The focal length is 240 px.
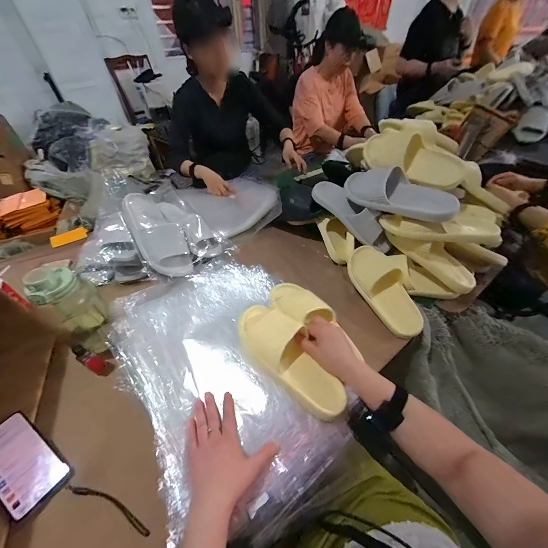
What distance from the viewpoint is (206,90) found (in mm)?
1084

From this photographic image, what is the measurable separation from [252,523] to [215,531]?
3.25 inches

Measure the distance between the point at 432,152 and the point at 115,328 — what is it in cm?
88.7

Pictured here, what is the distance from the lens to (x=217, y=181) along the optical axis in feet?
3.60

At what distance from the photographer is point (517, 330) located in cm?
64.2

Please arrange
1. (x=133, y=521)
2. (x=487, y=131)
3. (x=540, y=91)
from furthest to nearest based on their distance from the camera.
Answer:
(x=540, y=91) → (x=487, y=131) → (x=133, y=521)

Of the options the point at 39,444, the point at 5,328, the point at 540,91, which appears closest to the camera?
the point at 39,444

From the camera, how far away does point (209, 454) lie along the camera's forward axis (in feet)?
1.26

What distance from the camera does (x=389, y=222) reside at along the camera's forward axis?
0.65 meters

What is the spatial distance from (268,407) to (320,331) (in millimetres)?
172

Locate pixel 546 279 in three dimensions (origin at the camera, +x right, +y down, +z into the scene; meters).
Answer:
(1.106, 0.020, 0.994)

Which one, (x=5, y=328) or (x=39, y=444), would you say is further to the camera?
(x=5, y=328)

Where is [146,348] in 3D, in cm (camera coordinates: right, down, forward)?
(-26.4, 15.4, 50.6)

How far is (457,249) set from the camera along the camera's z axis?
66.6cm

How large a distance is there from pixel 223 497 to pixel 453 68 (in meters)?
2.46

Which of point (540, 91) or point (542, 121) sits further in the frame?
point (542, 121)

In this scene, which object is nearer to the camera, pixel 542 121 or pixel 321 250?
pixel 321 250

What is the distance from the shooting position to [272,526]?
369mm

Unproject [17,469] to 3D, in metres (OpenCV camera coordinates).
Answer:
(-0.422, 0.322, 0.402)

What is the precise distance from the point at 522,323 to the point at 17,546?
235.5 centimetres

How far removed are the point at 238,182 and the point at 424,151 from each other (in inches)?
30.13

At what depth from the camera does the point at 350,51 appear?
1332 millimetres

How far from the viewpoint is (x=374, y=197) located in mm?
646
